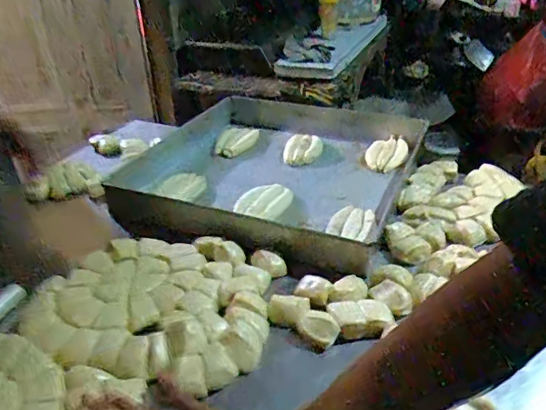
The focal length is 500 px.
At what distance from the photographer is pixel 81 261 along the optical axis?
2.275 feet

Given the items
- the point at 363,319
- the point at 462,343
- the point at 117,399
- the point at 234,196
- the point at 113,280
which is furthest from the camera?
the point at 234,196

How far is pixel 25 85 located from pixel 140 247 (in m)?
0.344

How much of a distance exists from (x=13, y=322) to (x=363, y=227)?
1.584 ft

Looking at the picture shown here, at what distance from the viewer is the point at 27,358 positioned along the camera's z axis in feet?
1.780

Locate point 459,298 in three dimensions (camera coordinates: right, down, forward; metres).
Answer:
(0.135, 0.068, 0.363)

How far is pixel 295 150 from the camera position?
0.982m

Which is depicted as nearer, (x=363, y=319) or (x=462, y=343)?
(x=462, y=343)

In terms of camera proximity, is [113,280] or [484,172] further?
[484,172]

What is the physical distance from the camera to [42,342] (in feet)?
1.850

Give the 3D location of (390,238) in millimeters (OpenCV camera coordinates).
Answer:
(164, 47, 702)

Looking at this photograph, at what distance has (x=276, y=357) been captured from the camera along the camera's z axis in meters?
0.548

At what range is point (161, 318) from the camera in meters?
0.586

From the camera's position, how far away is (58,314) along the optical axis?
59.3cm

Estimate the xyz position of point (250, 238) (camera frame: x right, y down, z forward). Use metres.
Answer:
(-0.032, 0.047, 0.691)

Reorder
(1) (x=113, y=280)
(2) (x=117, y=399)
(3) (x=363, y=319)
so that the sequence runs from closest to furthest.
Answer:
(2) (x=117, y=399), (3) (x=363, y=319), (1) (x=113, y=280)

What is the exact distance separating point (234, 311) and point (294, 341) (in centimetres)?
8.1

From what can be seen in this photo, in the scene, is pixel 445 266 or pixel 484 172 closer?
pixel 445 266

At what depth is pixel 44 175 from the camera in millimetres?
843

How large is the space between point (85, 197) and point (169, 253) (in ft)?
0.871

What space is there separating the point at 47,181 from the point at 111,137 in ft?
0.779

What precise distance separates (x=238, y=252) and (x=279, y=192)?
0.188 meters

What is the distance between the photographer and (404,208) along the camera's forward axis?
0.783 m
